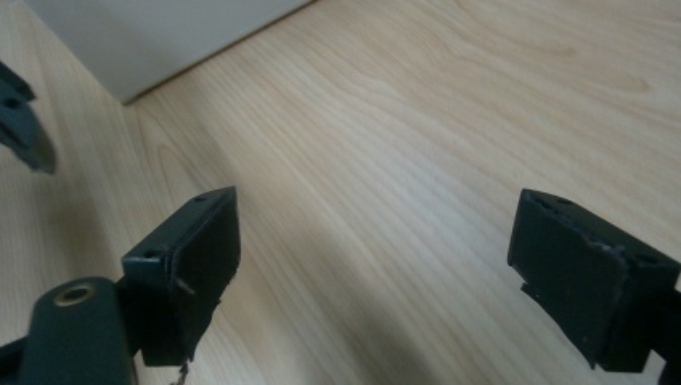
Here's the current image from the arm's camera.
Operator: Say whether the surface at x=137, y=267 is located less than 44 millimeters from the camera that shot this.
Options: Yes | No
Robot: No
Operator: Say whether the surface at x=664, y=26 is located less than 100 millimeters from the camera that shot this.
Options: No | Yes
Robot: No
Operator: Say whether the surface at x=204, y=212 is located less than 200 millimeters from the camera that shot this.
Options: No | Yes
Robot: Yes
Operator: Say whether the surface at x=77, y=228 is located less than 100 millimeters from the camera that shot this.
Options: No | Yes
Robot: No
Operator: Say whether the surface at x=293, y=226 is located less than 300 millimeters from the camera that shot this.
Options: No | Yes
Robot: Yes
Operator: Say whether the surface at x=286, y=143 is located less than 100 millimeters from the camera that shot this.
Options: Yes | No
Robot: No
